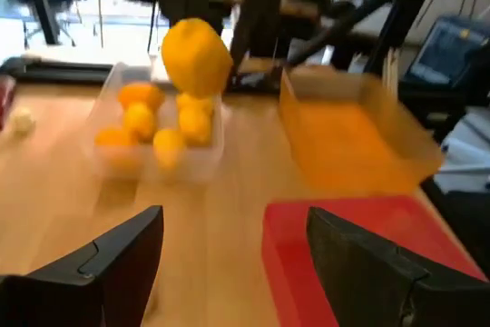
Counting only the direction the gripper points, the yellow lemon at [197, 59] is ahead of the jaw tips by 4.6 in.
In the tool frame, the up-or-down offset from the tool line to the yellow lemon at [197, 59] is 2.2 in up.
To reach the yellow lemon at [197, 59], the hand has to go left.
